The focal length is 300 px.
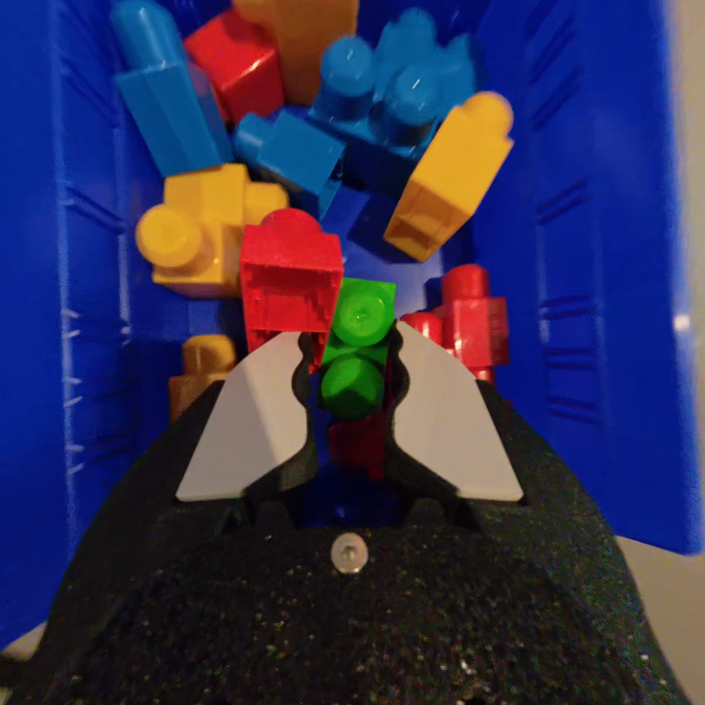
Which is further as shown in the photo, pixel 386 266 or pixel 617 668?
pixel 386 266

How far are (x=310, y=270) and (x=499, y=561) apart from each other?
0.084 m

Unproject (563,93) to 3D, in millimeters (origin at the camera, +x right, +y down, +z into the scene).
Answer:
(93, -114, 130)

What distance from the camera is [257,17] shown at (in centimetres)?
14.2

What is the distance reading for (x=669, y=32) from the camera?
0.097 m

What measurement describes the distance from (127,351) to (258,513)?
109 mm

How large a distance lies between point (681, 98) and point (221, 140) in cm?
32.0

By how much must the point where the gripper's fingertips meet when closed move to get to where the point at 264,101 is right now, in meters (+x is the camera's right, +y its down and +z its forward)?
(-0.051, -0.136, 0.027)

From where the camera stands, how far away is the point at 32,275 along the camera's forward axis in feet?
0.302

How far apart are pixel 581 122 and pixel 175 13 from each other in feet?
0.700

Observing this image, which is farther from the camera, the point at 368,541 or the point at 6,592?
the point at 6,592

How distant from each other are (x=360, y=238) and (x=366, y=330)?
0.301 feet

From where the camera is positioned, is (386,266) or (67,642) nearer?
(67,642)

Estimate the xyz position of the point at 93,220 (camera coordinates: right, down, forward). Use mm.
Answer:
(-100, -51, 115)

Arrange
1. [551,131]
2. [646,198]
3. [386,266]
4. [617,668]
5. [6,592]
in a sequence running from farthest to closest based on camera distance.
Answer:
1. [386,266]
2. [551,131]
3. [646,198]
4. [6,592]
5. [617,668]

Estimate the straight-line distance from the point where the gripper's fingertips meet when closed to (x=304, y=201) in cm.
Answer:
8.5

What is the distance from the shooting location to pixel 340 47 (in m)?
0.130

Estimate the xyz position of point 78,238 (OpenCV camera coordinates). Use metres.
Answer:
(-0.100, -0.042, 0.108)

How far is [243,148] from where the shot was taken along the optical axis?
0.158 metres

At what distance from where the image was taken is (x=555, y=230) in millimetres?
138

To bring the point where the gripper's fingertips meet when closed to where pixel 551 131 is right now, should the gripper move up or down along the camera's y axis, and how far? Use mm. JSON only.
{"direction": "up", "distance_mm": 92}

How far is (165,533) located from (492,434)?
7.6cm

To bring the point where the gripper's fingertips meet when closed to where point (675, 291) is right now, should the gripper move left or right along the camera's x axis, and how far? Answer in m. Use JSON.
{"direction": "right", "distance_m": 0.107}

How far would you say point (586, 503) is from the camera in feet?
0.202

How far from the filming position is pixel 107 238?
0.398ft

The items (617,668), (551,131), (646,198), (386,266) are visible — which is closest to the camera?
(617,668)

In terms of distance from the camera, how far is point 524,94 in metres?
0.150
